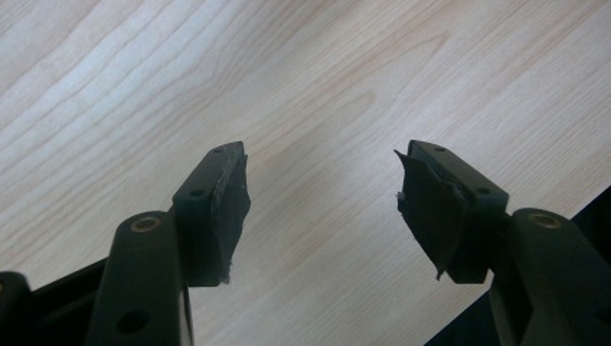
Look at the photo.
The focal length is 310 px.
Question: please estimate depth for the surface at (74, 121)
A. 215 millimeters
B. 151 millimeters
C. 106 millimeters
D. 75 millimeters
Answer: B. 151 millimeters

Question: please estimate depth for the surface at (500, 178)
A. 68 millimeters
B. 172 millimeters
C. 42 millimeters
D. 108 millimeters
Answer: B. 172 millimeters

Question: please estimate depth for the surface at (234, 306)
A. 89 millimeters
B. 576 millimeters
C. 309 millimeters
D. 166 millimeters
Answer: D. 166 millimeters

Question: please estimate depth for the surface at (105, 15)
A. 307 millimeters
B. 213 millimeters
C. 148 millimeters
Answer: C. 148 millimeters

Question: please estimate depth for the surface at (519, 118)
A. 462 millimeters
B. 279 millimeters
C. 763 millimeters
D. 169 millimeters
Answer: D. 169 millimeters

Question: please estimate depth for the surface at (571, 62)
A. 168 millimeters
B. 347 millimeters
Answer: A. 168 millimeters

